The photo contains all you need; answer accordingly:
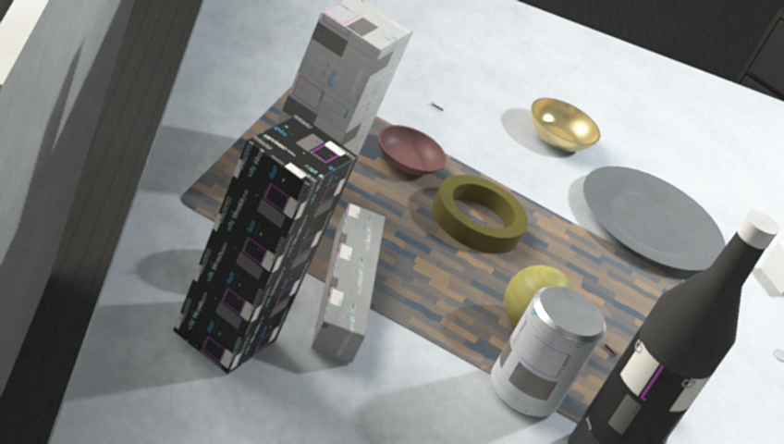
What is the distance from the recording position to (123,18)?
6.517 feet

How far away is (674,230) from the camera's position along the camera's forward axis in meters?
1.719

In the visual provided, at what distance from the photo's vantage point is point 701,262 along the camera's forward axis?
5.472ft

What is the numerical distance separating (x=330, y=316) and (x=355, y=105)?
0.767ft

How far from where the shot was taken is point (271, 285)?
119.6 centimetres

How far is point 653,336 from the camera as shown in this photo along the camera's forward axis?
1.236m

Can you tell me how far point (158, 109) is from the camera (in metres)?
2.940

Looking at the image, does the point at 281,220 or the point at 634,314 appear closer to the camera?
the point at 281,220

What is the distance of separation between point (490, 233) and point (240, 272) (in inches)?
16.07

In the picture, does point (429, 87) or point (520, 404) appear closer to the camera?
point (520, 404)

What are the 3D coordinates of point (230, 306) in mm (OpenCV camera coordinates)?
(-139, 73, 1215)

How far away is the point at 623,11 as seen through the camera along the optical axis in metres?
4.231

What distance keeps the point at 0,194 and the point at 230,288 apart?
0.211 meters

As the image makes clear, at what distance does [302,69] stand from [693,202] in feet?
1.952

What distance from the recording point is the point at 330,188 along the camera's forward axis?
46.12 inches

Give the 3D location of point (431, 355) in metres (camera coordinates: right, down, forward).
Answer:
(0.038, 0.130, 1.372)

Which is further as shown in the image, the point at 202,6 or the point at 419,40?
the point at 419,40
